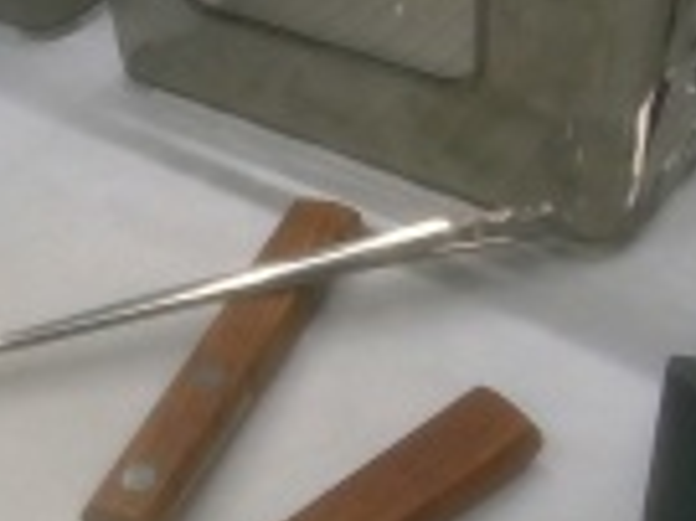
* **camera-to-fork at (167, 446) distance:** 19.8 centimetres.
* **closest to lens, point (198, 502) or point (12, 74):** Point (198, 502).
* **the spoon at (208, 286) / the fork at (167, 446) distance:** 4.3 centimetres.
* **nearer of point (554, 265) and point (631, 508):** Point (631, 508).
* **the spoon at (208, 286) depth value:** 23.1 centimetres.
